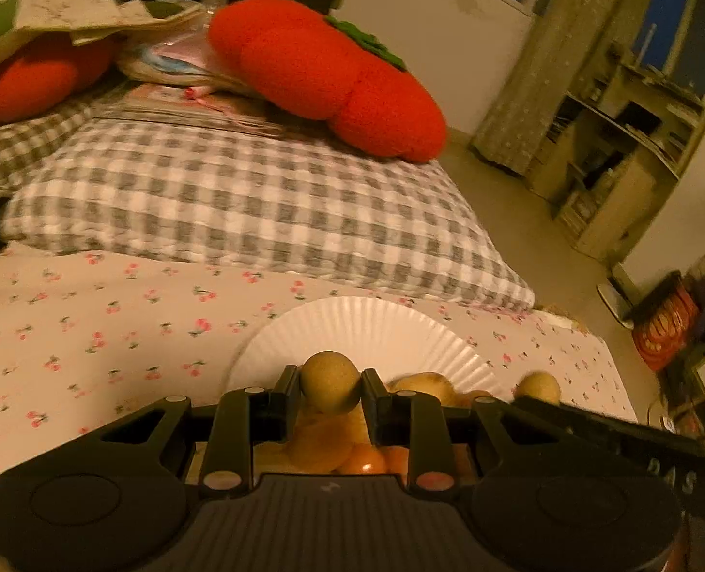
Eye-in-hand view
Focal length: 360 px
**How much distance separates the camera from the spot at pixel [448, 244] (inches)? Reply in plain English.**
The camera sees the spot at pixel [448, 244] at a depth of 15.0 in.

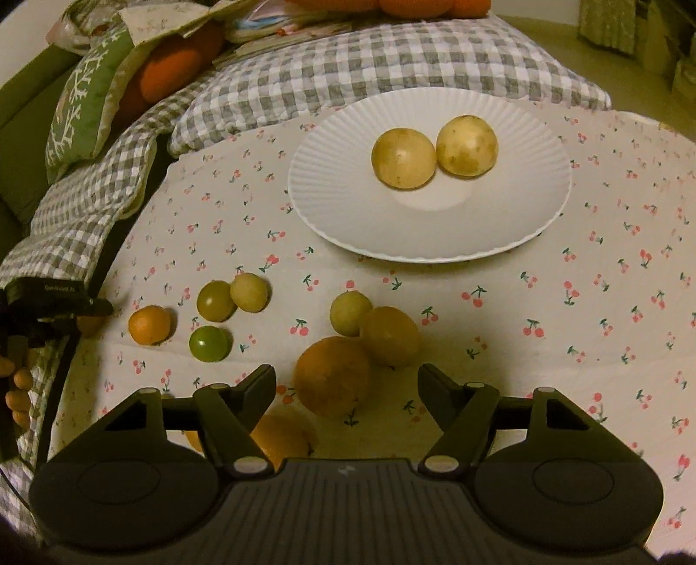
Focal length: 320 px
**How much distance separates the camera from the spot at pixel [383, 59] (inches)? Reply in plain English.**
The camera sees the spot at pixel [383, 59] at a depth of 12.2 in.

